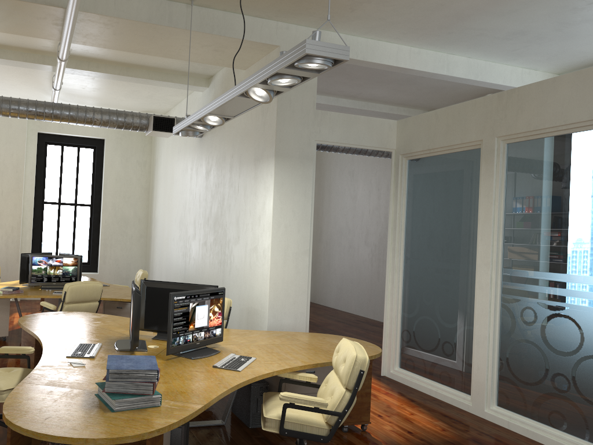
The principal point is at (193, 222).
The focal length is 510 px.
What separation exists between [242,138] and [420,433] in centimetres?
428

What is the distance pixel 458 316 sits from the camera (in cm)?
584

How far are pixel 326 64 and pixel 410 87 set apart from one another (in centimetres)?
648

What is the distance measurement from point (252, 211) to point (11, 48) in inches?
176

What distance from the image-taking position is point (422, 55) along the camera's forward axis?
7.01 metres

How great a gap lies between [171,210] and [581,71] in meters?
7.47

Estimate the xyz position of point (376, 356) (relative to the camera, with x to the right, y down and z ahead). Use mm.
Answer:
(1703, 1244, 4786)

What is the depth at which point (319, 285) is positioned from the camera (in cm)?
1383

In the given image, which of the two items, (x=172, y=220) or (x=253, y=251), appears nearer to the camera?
(x=253, y=251)

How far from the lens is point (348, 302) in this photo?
41.1 ft

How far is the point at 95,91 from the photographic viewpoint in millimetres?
10110

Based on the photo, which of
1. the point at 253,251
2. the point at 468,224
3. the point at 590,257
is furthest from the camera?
the point at 253,251

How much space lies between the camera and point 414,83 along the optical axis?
8.54 metres

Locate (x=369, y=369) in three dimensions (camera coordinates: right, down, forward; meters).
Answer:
(1.65, 1.38, 4.82)

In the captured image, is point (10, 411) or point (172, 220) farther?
point (172, 220)

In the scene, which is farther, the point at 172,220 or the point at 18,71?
the point at 172,220

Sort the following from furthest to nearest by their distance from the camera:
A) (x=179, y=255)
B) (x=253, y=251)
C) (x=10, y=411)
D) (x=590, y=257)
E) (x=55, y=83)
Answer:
(x=179, y=255), (x=55, y=83), (x=253, y=251), (x=590, y=257), (x=10, y=411)

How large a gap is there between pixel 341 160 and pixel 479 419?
8.68m

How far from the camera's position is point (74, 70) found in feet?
27.2

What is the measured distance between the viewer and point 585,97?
14.9 ft

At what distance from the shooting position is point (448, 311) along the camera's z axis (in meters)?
5.98

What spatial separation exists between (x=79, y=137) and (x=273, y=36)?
7296 millimetres

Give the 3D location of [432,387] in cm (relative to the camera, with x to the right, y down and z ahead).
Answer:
(282, 195, 607)
